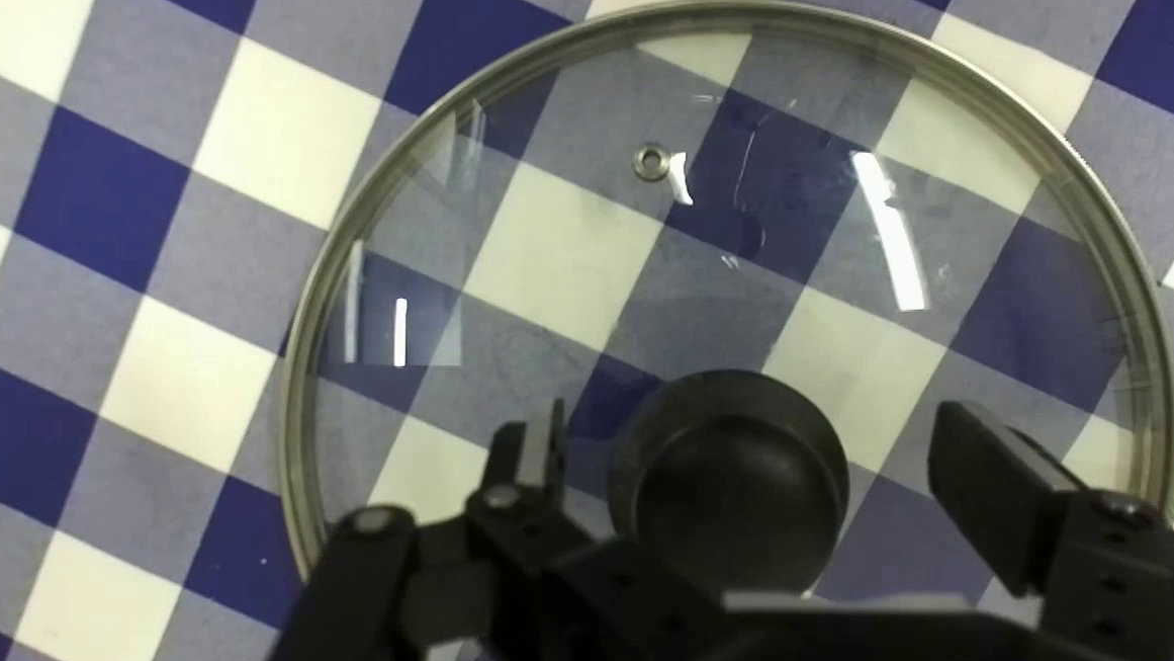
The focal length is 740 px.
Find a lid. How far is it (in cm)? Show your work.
Pixel: (608, 276)
Edges: (314, 271), (1160, 322)
Size in the image = √((1160 - 314)² + (322 - 271)²) = 848 px
Physical size ≈ 23.8 cm
Depth = focal length · physical size / size in the image = 740 · 23.8 / 848 = 20.8 cm
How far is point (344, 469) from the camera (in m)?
0.225
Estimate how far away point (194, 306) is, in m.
0.222
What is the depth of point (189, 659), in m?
0.236
